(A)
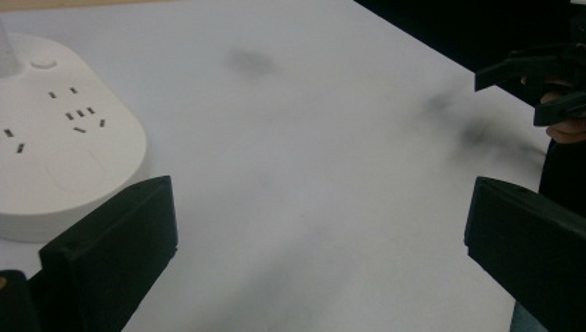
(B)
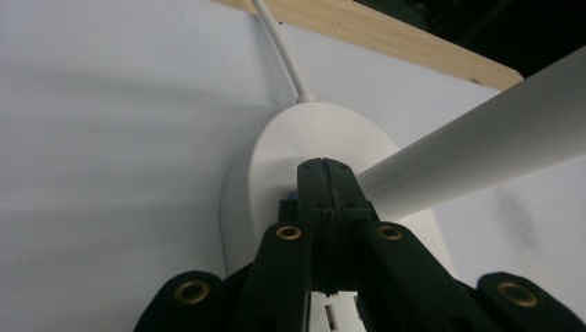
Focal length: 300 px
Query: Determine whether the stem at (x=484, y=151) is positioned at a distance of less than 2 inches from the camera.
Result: No.
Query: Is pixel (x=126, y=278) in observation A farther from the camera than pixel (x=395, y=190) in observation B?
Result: No.
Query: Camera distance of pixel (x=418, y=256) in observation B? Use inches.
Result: 2.4 inches.
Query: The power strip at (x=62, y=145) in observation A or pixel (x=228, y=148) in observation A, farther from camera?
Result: Pixel (x=228, y=148) in observation A.
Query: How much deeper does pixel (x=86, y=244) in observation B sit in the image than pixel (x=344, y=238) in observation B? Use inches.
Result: 0.8 inches.
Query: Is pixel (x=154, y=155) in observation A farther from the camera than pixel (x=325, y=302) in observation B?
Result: Yes.
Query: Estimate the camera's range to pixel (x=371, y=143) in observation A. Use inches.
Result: 12.7 inches.
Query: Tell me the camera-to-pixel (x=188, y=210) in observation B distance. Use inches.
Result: 4.6 inches.
